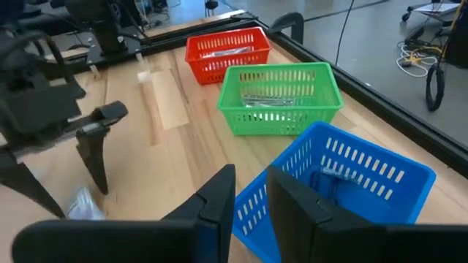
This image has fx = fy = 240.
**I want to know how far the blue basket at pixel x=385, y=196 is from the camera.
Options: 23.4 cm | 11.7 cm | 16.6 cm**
23.4 cm

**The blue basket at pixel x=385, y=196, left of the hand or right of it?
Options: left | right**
right

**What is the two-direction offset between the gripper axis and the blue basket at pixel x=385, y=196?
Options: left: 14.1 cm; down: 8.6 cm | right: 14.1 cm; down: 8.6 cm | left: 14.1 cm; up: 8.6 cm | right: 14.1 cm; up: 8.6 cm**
right: 14.1 cm; down: 8.6 cm

